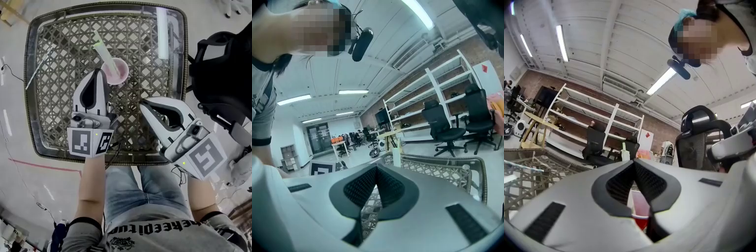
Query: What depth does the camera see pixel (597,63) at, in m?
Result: 1.67m
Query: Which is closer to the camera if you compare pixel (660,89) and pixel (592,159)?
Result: pixel (592,159)
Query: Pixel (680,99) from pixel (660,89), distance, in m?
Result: 1.05m
